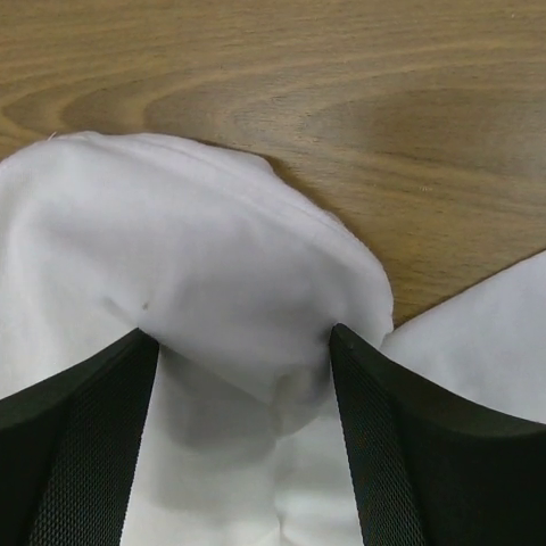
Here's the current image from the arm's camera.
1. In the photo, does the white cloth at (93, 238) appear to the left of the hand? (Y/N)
Y.
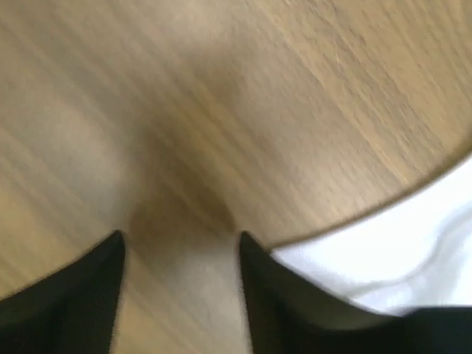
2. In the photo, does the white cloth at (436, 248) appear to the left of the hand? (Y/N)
N.
